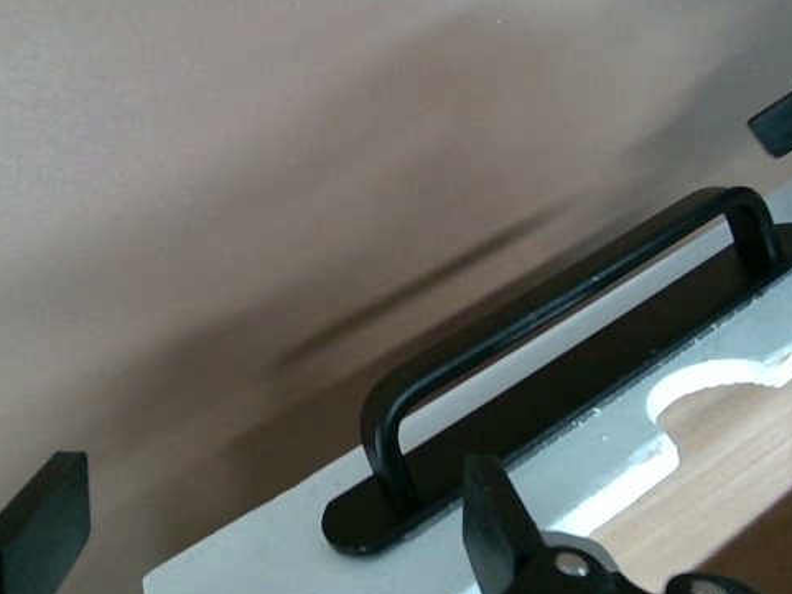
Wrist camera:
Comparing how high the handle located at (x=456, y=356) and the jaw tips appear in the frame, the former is higher.
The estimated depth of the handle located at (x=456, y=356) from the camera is 194 mm.
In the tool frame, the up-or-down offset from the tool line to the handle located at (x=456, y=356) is 21 mm up.
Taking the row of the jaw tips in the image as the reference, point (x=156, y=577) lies below it.
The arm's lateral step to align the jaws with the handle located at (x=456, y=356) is 52 mm right.
